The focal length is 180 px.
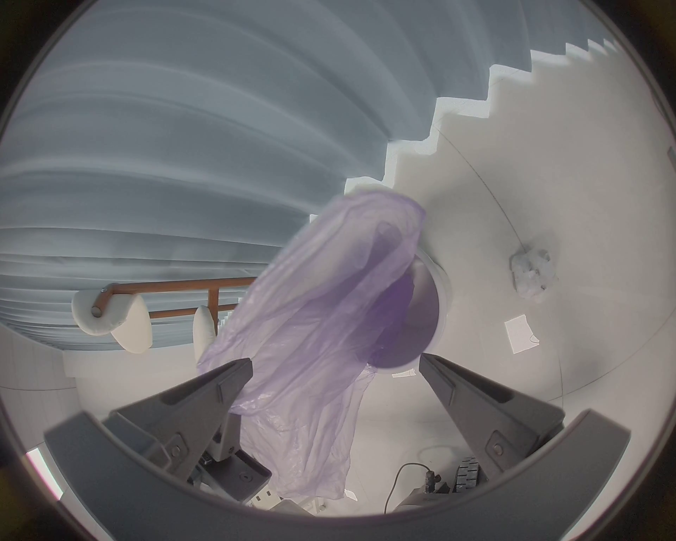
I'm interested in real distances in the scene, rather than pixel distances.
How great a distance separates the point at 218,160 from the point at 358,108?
1.109 ft

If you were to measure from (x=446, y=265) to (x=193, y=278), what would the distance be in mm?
937

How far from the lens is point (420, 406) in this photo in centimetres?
42.7

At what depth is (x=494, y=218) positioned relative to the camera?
0.326 meters

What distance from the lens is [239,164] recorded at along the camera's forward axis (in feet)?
1.132

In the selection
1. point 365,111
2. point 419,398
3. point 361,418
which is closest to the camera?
point 365,111

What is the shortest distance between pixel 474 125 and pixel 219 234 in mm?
753

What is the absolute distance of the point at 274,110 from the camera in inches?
9.24

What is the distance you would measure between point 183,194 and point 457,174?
27.89 inches

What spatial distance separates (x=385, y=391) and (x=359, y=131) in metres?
0.733

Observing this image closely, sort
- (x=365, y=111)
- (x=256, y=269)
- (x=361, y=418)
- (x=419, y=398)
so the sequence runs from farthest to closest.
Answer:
(x=256, y=269) → (x=361, y=418) → (x=419, y=398) → (x=365, y=111)

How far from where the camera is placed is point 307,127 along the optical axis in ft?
0.933

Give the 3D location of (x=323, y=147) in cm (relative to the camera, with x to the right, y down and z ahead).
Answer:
(-3.2, -27.7, 36.1)

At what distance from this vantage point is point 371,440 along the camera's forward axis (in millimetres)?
524

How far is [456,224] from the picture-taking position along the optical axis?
388mm

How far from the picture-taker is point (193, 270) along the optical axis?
63.5 cm

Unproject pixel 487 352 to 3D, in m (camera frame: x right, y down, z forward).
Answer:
(0.350, 0.187, 0.332)

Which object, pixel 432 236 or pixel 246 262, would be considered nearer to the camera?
pixel 432 236

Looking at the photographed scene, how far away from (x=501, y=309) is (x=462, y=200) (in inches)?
10.62

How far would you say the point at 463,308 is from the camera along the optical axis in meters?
0.379

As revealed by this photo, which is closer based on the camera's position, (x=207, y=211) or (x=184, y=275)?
(x=207, y=211)

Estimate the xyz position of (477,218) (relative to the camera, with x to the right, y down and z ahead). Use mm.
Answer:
(327, -123, 353)
